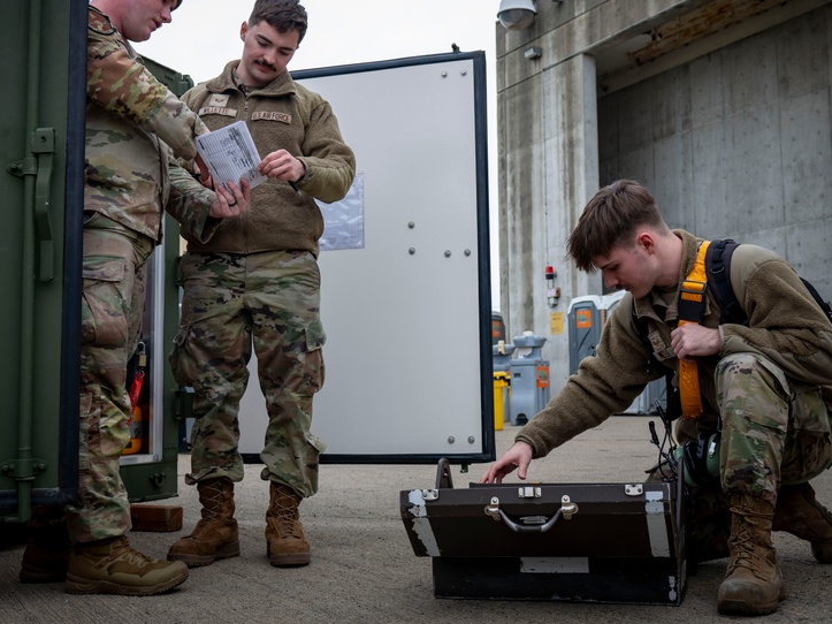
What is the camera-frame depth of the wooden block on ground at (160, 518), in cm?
355.1
